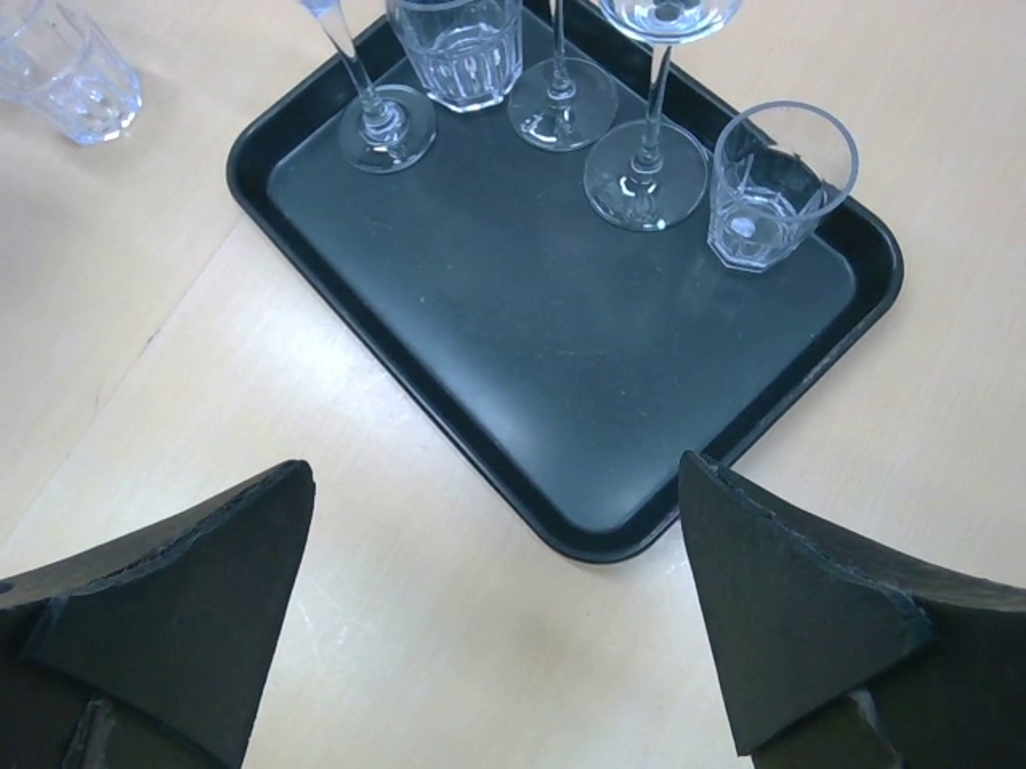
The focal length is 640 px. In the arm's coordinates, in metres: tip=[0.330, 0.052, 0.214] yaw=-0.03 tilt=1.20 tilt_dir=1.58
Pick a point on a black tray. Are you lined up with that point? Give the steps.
Black tray: pixel (579, 351)
Where the gripper would land if lowered vertically: (543, 537)
Gap right in the image ≈ 0.021 m
Gap up in the image ≈ 0.102 m
Image right, in the arm's axes = (cos(yaw), sin(yaw)) = (cos(-0.03), sin(-0.03)) = (1.000, -0.030)
Image up, in the arm's axes = (-sin(yaw), cos(yaw)) = (0.030, 1.000)
Move = gap right × image right + gap up × image up = 0.021 × (1.000, -0.030) + 0.102 × (0.030, 1.000) = (0.024, 0.101) m
Goal = tip + move = (0.330, 0.052) + (0.024, 0.101) = (0.354, 0.153) m
Length of the move = √(0.024² + 0.101²) = 0.104 m
Lined up (within 0.02 m)? 0.104 ≥ 0.02, so no
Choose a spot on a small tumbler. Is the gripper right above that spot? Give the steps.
Small tumbler: pixel (786, 161)
Where the gripper would land if lowered vertically: (543, 537)
Gap right in the image ≈ 0.133 m
Gap up in the image ≈ 0.188 m
Image right, in the arm's axes = (cos(yaw), sin(yaw)) = (cos(-0.03), sin(-0.03)) = (1.000, -0.030)
Image up, in the arm's axes = (-sin(yaw), cos(yaw)) = (0.030, 1.000)
Move = gap right × image right + gap up × image up = 0.133 × (1.000, -0.030) + 0.188 × (0.030, 1.000) = (0.139, 0.184) m
Goal = tip + move = (0.330, 0.052) + (0.139, 0.184) = (0.469, 0.236) m
Length of the move = √(0.139² + 0.184²) = 0.231 m
Lined up (within 0.02 m)? 0.231 ≥ 0.02, so no
